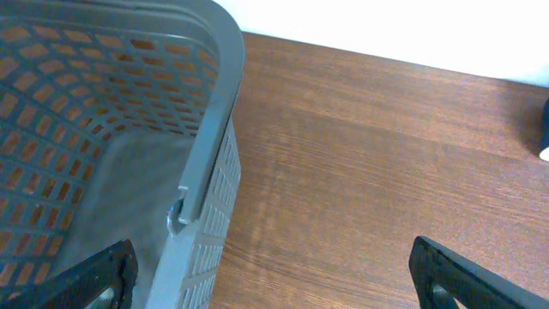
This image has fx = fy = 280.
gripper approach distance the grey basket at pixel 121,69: 25.8 centimeters
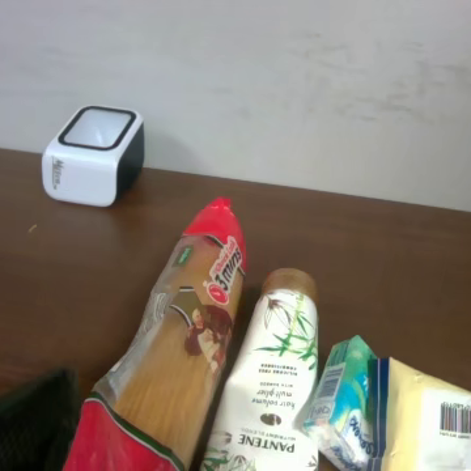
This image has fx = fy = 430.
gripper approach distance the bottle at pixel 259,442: 9.8 centimeters
